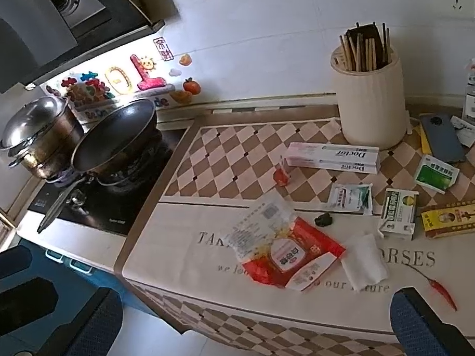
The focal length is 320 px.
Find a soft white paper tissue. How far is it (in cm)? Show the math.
Pixel: (365, 266)
Endpoints: (343, 268), (381, 255)
Size in pixels = sqrt((381 - 343)**2 + (268 - 255)**2) = 40 px
Physical size ~ 6.8 cm
Depth = focal length * physical size / size in pixels = 320 * 6.8 / 40 = 54.4 cm
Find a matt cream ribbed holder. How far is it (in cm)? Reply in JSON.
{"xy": [370, 105], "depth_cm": 58.2}
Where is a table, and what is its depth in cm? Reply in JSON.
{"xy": [466, 313], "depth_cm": 39.1}
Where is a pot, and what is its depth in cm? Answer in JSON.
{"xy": [39, 133], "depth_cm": 88.3}
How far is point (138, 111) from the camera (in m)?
0.916
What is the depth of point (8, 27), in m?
0.587
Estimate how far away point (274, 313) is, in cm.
51.7
